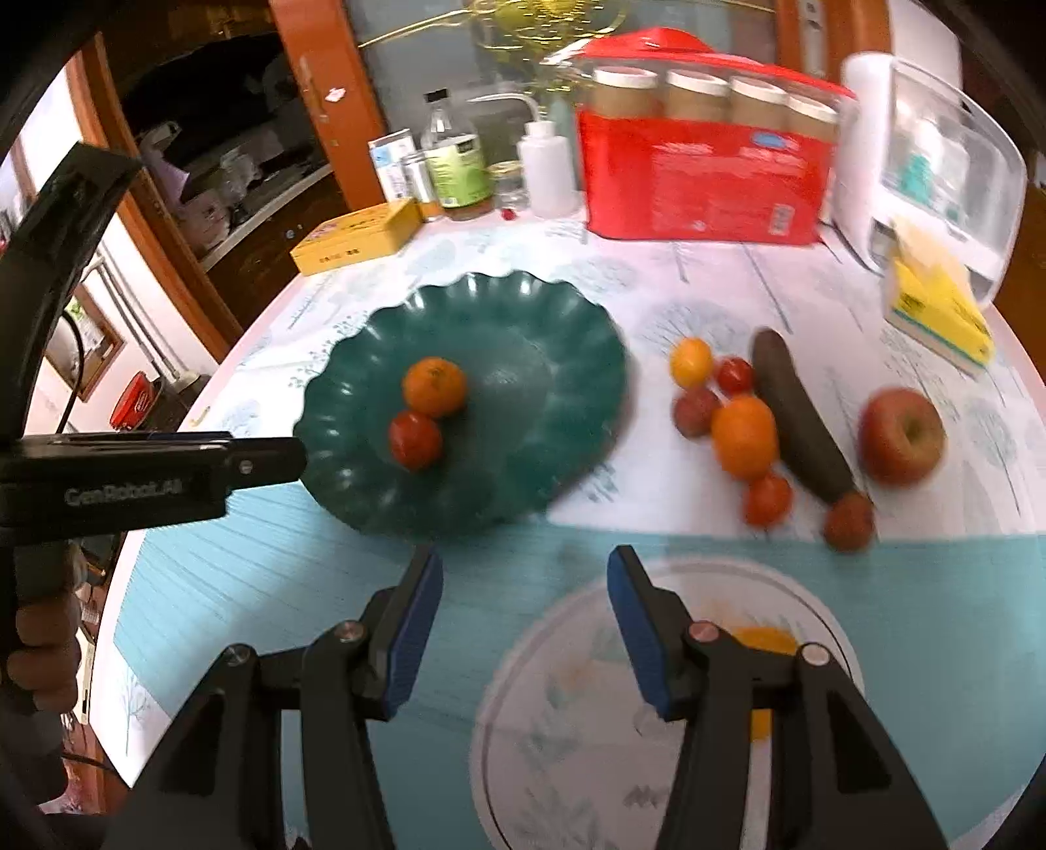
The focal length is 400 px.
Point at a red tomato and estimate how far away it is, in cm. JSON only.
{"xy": [414, 439], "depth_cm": 23.3}
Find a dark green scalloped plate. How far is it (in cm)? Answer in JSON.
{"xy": [562, 392], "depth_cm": 26.4}
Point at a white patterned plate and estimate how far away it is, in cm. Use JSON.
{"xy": [562, 719], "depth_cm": 15.8}
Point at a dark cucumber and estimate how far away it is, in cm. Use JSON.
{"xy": [801, 418], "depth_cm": 19.3}
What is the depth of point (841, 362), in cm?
24.6
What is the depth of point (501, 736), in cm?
15.7
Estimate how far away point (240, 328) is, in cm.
100.4
